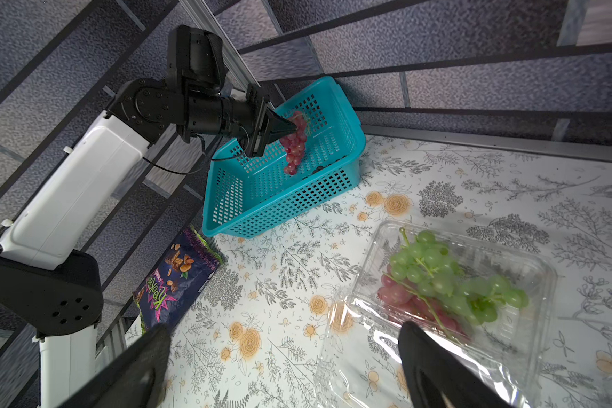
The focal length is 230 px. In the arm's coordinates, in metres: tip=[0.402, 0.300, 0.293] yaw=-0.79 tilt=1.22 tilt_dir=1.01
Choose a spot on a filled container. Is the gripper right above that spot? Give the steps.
Filled container: at (537, 269)
Where the gripper would land: (402, 386)
Offset right in the image ≈ 0.174 m
Offset up in the image ≈ 0.096 m
Image right, in the arm's axes = (cos(yaw), sin(yaw)) = (cos(-0.79), sin(-0.79)) = (0.704, -0.710)
Image up, in the arm's axes = (-sin(yaw), cos(yaw)) = (0.710, 0.704)
Move = offset right · image right + offset up · image up = 0.174 · (0.704, -0.710) + 0.096 · (0.710, 0.704) = (0.191, -0.056) m
Goal = tip + move = (0.402, 0.300) + (0.191, -0.056) = (0.593, 0.244) m
Length of the move = √(0.191² + (-0.056)²) = 0.199 m
Lined up (within 0.02 m)? 0.199 ≥ 0.02, so no
